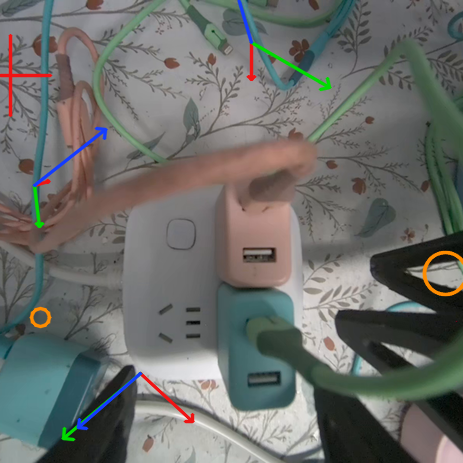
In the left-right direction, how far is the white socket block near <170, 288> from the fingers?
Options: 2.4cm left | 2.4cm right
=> 2.4cm left
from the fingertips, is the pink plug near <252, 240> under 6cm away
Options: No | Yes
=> Yes
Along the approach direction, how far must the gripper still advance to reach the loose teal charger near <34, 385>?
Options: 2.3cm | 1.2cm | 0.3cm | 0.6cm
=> 2.3cm
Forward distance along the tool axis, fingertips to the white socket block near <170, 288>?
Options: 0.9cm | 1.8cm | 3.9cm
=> 3.9cm
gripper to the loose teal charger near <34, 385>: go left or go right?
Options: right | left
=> left
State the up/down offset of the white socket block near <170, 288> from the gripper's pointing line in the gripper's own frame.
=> 0.9cm up
